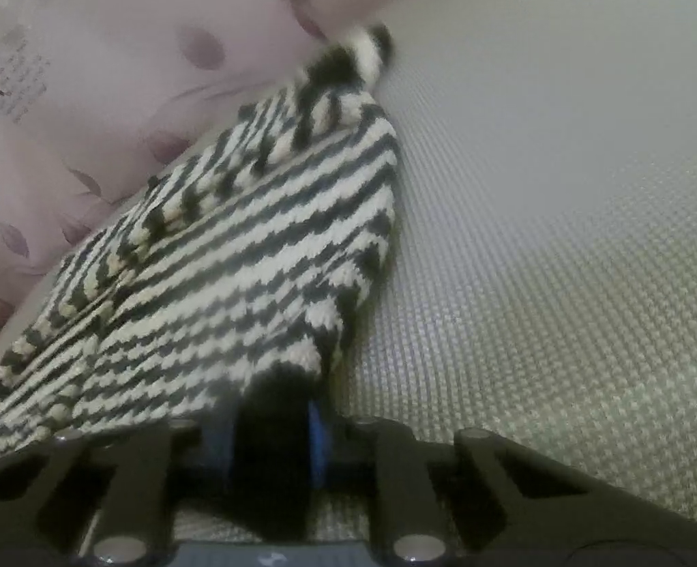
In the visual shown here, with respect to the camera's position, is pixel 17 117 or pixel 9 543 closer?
pixel 9 543

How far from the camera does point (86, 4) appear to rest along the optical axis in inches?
21.71

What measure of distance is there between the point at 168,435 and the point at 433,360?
0.305 ft

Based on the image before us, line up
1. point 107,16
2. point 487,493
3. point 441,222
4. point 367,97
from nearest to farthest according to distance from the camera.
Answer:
point 487,493 < point 441,222 < point 367,97 < point 107,16

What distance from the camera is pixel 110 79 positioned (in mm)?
626

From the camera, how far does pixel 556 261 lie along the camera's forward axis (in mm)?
152

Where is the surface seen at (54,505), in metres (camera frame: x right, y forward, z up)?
(-0.042, 0.060, -0.033)

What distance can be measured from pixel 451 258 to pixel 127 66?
2.062 ft

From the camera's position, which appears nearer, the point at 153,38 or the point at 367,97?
the point at 367,97

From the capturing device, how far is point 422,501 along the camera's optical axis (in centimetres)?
6.9

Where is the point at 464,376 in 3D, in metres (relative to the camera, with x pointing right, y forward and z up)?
(0.034, 0.145, -0.027)

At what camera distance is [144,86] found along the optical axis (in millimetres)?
645

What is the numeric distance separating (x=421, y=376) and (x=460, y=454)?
6.7 cm

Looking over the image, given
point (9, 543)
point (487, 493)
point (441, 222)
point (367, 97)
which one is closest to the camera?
point (9, 543)

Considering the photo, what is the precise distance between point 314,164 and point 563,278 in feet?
0.641

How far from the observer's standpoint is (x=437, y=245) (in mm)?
195

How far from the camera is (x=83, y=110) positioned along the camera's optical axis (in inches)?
25.16

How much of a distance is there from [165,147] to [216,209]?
16.02 inches

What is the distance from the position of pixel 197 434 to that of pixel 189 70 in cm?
67.0

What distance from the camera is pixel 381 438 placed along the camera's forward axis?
9.2 centimetres

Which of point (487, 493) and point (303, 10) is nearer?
point (487, 493)

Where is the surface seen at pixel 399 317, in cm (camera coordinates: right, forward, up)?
(1.8, 18.0, -1.2)

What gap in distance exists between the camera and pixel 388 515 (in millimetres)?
65
